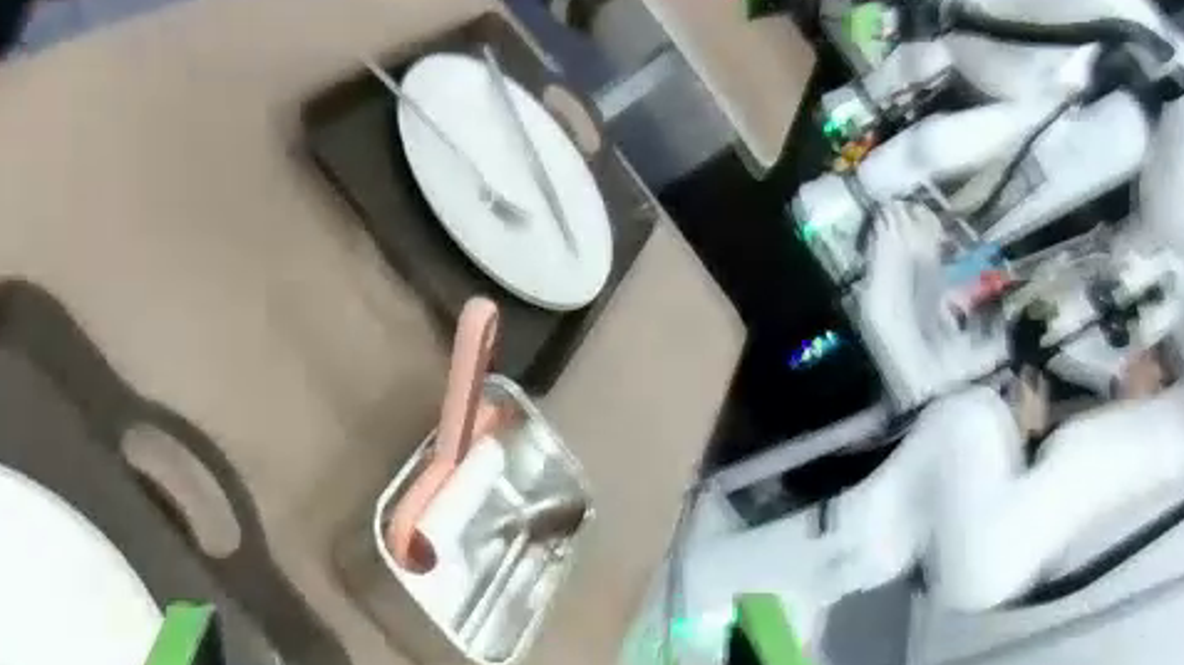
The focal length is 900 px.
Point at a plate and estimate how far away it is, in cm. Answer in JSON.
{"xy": [527, 259], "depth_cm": 77.6}
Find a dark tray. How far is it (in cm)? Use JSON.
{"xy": [351, 122], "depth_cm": 69.1}
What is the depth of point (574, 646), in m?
0.63
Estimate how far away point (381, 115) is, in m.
0.72
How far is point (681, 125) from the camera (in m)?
2.12
